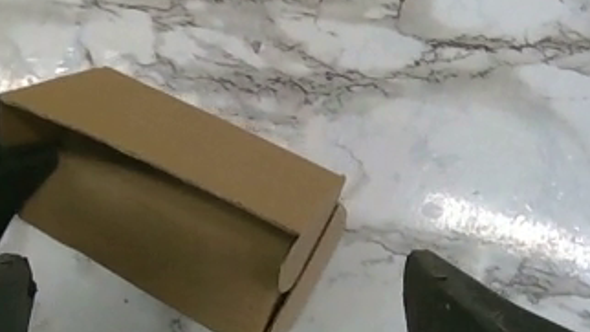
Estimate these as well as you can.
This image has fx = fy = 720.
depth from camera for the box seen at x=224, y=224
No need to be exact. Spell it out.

Twenty-seven centimetres.

